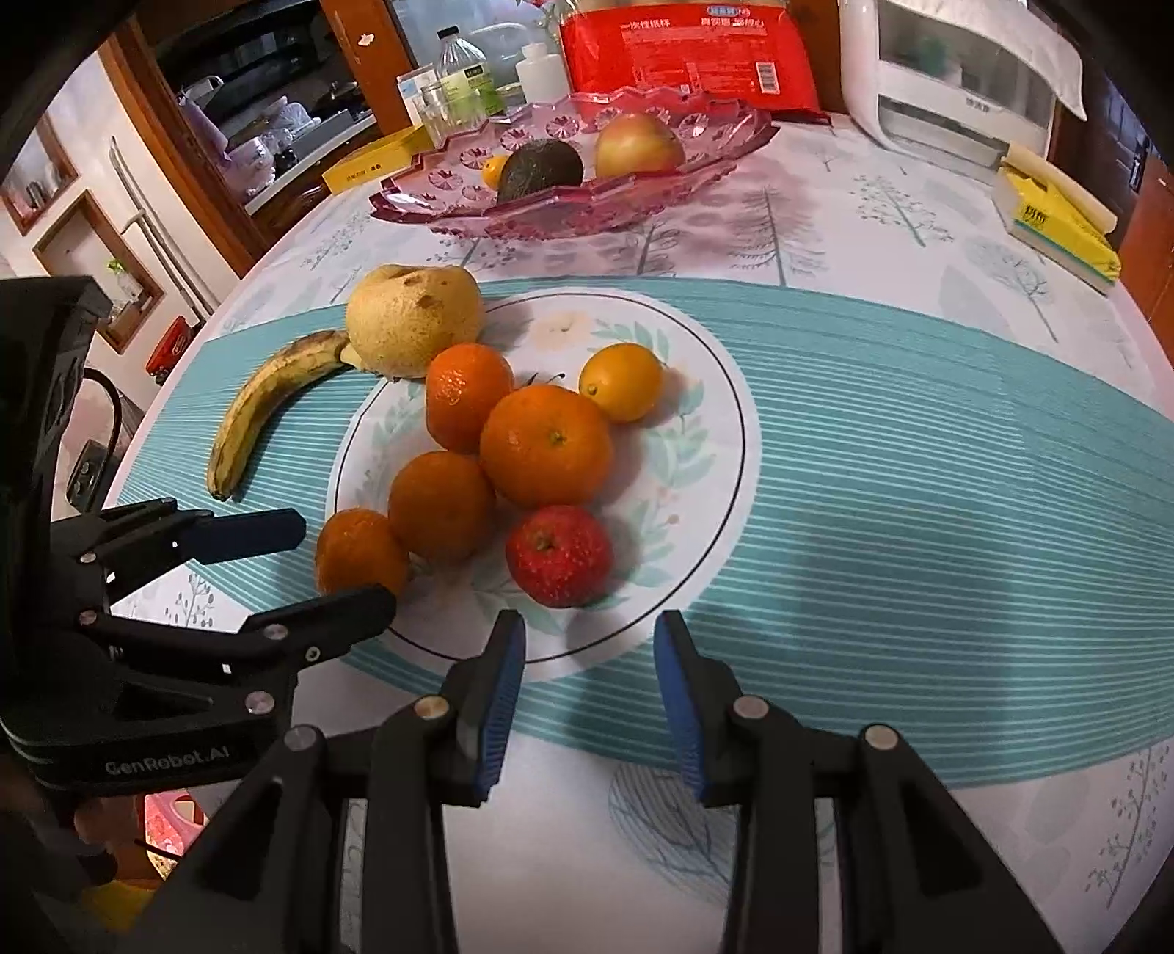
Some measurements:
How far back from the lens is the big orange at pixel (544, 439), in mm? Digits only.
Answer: 142
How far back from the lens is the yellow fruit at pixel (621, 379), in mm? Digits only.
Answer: 157
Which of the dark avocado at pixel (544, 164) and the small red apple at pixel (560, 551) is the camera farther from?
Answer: dark avocado
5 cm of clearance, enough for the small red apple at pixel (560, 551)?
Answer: yes
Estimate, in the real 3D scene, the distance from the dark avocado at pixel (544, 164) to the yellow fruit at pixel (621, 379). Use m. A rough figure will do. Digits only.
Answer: 0.20
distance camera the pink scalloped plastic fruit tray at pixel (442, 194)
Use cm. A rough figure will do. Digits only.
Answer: 27
